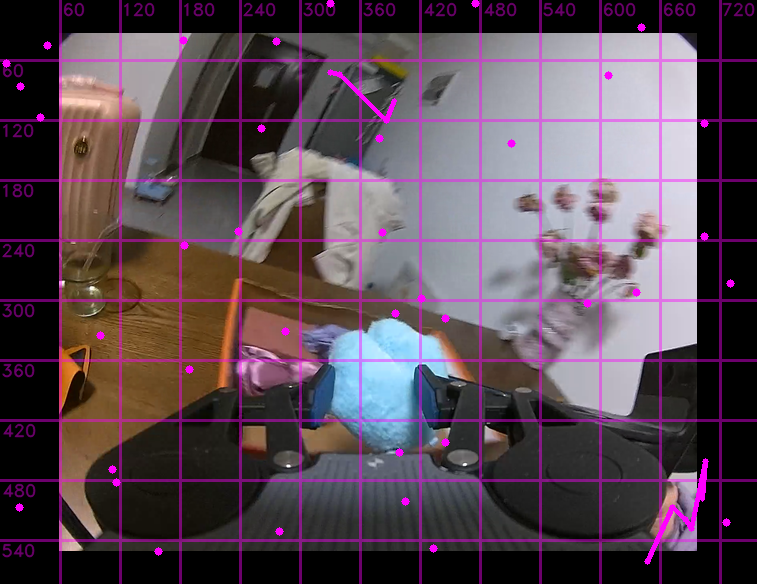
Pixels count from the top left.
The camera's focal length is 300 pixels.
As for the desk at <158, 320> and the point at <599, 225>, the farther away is the point at <599, 225>.
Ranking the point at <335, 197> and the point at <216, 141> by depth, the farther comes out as the point at <216, 141>.
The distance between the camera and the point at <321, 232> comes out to 1.048 metres.
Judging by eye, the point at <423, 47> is 2.260 metres from the camera.
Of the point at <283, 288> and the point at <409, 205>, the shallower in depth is the point at <283, 288>.
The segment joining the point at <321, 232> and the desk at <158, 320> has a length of 0.796 metres.
